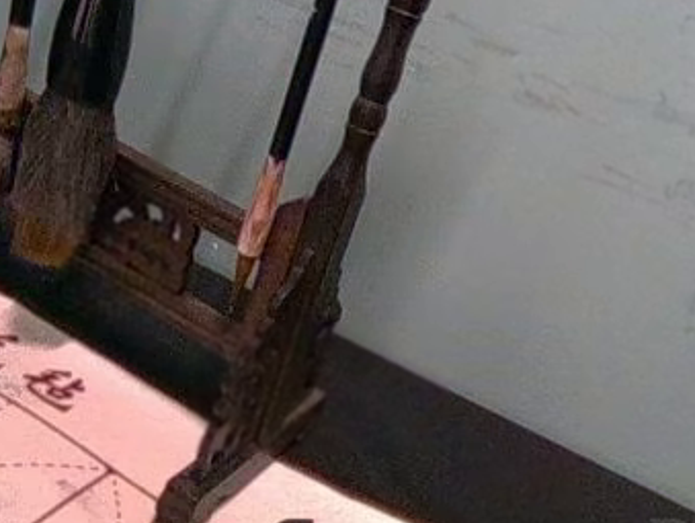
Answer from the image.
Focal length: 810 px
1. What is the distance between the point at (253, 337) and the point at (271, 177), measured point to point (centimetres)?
5.6 cm
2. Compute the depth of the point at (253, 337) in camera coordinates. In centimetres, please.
28.8 cm
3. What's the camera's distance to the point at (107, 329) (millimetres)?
396 mm
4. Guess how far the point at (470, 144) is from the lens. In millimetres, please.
398 mm
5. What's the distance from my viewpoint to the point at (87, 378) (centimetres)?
36.1 cm
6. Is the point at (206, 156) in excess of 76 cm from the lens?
nope
